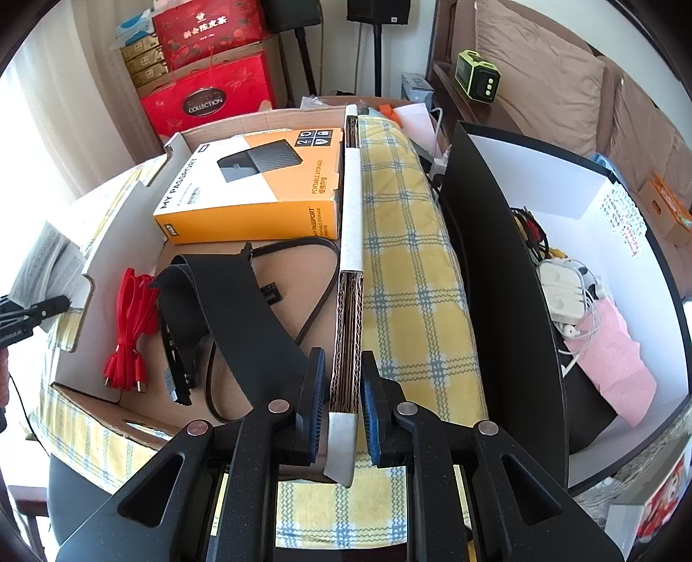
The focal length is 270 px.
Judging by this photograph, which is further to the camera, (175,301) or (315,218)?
(315,218)

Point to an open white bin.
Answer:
(606, 208)

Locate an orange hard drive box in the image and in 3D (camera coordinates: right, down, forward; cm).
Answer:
(255, 190), at (-5.7, -6.5, 16.5)

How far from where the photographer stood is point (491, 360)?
0.570 ft

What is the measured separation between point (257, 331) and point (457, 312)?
0.399ft

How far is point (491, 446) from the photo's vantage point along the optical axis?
0.055 metres

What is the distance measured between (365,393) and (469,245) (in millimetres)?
190

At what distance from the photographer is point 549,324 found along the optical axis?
11.0cm

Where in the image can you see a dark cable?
[316, 311]

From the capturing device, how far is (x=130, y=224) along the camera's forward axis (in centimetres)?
15.7

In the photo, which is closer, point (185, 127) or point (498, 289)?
point (498, 289)

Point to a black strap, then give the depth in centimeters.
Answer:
(242, 311), 13.7 centimeters

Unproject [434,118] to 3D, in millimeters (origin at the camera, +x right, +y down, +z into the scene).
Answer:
(247, -445, 569)

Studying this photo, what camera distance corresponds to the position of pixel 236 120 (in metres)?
0.198

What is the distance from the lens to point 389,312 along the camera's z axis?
0.163m

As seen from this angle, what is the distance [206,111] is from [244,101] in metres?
0.101

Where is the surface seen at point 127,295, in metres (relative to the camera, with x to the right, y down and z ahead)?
(-0.142, 0.006, 0.137)

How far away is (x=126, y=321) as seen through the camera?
136 mm

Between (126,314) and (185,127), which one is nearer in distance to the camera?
(126,314)

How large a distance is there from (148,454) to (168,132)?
719 millimetres

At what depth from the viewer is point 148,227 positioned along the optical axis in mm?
177
